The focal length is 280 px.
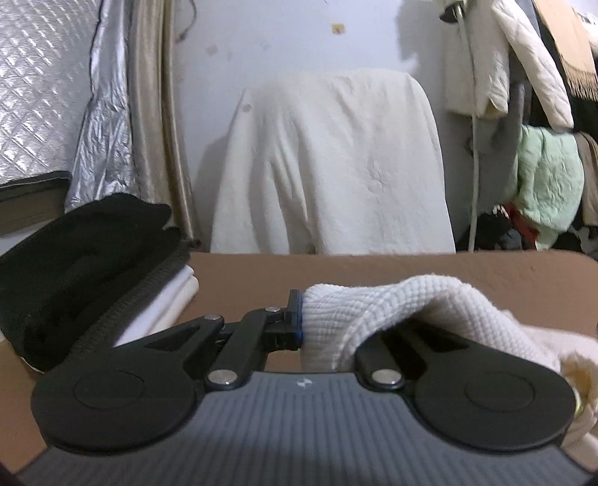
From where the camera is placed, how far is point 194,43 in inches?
46.87

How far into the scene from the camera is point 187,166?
132.0cm

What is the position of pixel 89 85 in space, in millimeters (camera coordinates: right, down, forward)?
(-923, -674, 779)

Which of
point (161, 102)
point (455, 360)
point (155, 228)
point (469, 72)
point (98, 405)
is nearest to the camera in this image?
point (98, 405)

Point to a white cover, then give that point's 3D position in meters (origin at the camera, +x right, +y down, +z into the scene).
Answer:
(329,168), at (0.075, -0.231, 0.850)

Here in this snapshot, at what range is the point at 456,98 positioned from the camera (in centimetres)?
94.6

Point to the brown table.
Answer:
(374, 265)

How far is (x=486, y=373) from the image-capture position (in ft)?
0.18

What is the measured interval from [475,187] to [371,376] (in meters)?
1.12

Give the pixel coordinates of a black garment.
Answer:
[75, 262]

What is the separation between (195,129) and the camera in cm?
132.0

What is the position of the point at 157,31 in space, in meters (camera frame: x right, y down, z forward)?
(-0.766, -1.101, 0.984)

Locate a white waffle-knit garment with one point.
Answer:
(392,303)

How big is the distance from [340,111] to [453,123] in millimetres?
565

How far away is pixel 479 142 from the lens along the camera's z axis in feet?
2.81

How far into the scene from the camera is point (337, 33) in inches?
42.75

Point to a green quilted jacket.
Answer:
(546, 187)

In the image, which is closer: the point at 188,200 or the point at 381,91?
the point at 381,91

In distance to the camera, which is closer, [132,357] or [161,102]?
[132,357]

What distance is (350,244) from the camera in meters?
0.87

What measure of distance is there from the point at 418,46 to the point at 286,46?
652 mm

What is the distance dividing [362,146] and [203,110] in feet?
3.03
